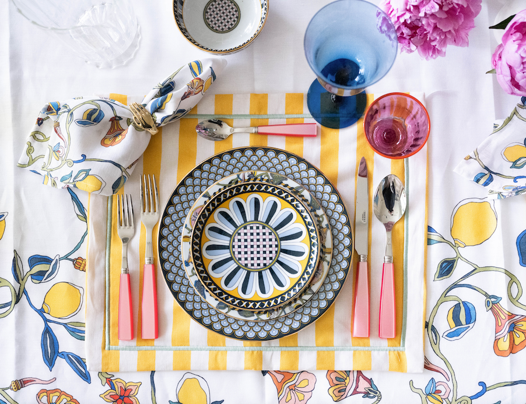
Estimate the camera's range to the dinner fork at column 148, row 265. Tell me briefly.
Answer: That's 64.4 centimetres.
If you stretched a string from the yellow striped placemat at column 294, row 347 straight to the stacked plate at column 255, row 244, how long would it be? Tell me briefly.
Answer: Around 15.3 centimetres.
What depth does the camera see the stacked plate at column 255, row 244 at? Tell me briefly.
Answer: 64.5 centimetres from the camera.
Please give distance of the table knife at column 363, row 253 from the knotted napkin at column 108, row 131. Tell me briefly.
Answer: Roughly 39.1 centimetres.
